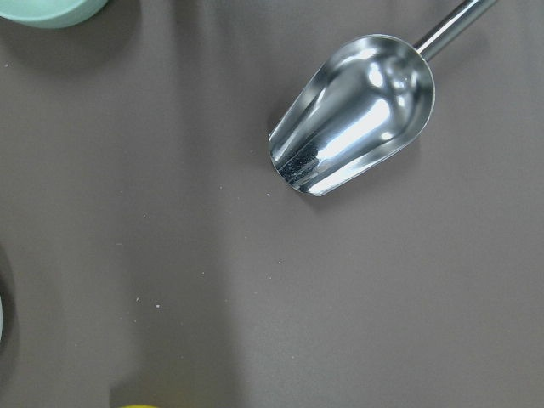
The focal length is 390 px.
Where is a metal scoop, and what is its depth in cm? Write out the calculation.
Pixel: (357, 114)
Endpoints: (342, 47), (426, 124)
Apparent size = √((426 - 342)² + (124 - 47)²) = 114 px
Physical size ≈ 9.2 cm
Distance = focal length × physical size / apparent size = 390 × 9.2 / 114 = 31.5 cm
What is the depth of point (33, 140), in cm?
35.9
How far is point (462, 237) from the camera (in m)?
0.355
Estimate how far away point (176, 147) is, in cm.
35.8
